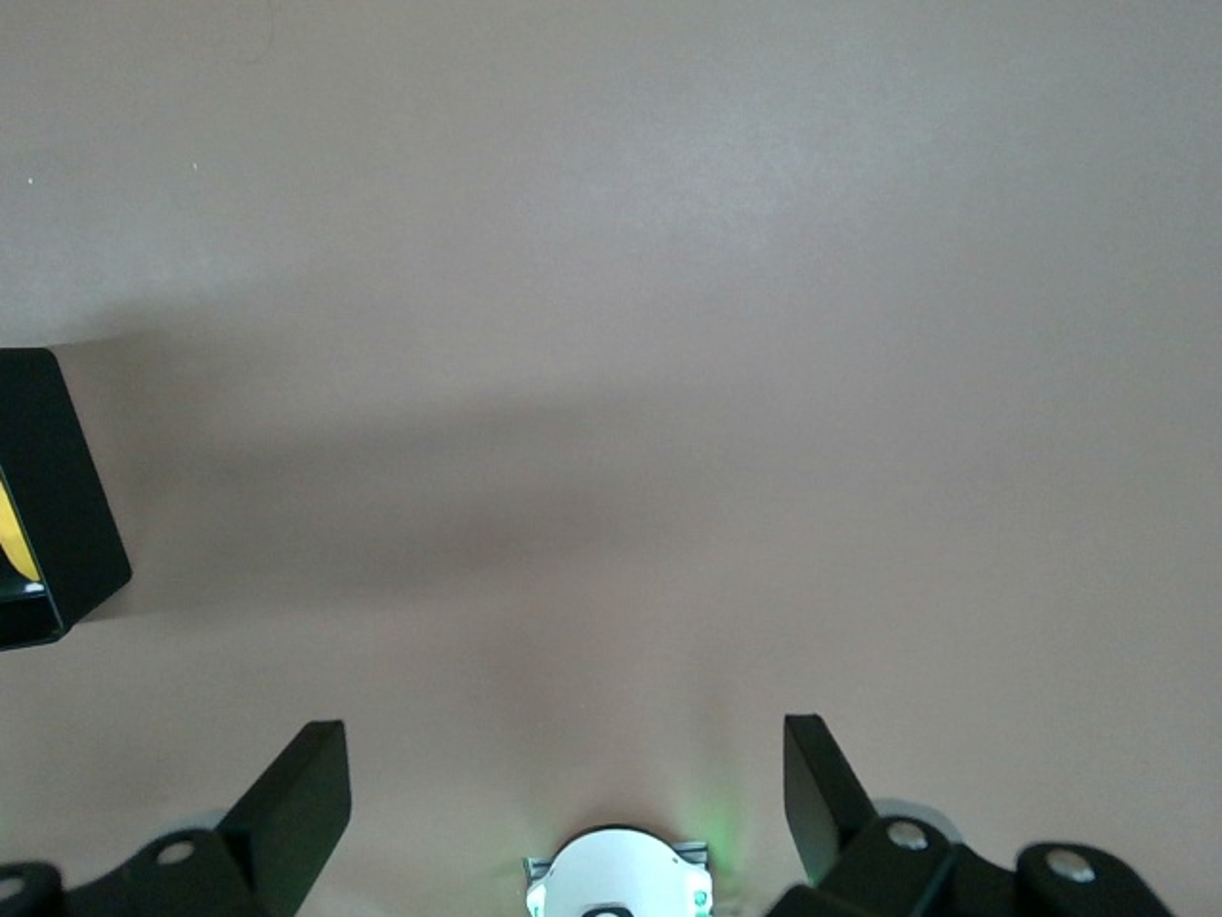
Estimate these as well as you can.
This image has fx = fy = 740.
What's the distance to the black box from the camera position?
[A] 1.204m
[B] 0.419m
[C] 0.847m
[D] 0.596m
D
